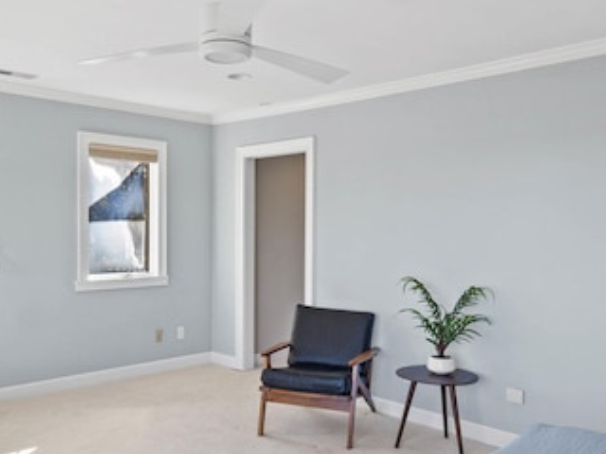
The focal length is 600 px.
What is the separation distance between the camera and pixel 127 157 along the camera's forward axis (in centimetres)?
526

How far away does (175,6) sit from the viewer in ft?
9.36

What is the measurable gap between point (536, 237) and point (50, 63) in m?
3.33

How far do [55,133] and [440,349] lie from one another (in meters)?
3.38

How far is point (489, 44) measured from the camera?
11.6ft

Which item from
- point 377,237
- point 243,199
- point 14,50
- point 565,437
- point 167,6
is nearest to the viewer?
point 565,437

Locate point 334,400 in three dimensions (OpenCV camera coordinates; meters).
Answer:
(0.19, 1.11, 3.86)

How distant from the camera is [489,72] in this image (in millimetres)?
3972

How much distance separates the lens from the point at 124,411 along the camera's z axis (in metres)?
4.35

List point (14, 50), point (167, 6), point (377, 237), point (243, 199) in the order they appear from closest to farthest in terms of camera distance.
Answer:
point (167, 6) < point (14, 50) < point (377, 237) < point (243, 199)

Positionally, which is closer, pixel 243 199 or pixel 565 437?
pixel 565 437

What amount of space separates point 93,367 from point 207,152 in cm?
226

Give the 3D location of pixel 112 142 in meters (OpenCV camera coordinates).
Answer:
(-1.65, -0.73, 5.11)

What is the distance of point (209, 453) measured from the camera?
3.64 metres

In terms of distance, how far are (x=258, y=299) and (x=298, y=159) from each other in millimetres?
1441

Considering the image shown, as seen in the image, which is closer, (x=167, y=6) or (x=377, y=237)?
(x=167, y=6)

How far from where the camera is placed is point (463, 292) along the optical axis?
4.10 m

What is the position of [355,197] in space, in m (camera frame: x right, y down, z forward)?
(0.40, -0.23, 4.71)

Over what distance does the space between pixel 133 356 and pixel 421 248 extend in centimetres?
273

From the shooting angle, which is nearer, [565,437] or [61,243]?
[565,437]

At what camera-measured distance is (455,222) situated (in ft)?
13.6

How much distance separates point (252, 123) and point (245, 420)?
105 inches

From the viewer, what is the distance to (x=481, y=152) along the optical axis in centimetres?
403
